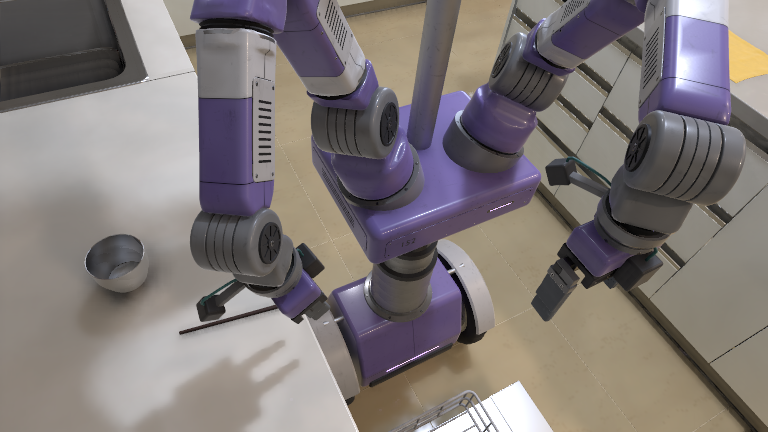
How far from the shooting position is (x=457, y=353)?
1689 millimetres

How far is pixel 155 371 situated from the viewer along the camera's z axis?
71.5cm

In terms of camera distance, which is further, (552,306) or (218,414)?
(218,414)

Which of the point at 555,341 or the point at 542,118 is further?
the point at 542,118

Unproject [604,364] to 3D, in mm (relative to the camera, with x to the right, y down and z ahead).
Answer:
(772, 520, 1707)

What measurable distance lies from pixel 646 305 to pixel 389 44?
75.73 inches

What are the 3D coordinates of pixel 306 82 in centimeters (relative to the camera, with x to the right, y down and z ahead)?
(-10.3, -17.8, 64.9)

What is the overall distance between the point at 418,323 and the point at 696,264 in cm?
92.1

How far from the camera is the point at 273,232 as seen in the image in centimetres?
48.7

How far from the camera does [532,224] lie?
207.7 cm

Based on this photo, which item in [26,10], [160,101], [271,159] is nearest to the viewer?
[271,159]

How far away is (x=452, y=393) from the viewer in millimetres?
1601

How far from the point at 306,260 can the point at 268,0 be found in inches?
11.38

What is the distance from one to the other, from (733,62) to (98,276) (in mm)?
1643

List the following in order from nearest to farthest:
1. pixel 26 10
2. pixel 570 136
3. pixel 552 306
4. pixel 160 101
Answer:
pixel 552 306 < pixel 160 101 < pixel 26 10 < pixel 570 136

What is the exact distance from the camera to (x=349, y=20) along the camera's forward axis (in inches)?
116.71

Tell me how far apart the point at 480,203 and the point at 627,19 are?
38.9 centimetres

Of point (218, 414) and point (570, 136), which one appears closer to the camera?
point (218, 414)

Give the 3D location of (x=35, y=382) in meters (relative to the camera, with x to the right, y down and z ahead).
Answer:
(-0.495, 0.236, 0.692)

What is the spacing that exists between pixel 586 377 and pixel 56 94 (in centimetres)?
174.1

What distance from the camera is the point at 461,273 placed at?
147.1 cm

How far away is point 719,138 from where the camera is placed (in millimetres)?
381

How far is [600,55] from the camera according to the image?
161.8 centimetres
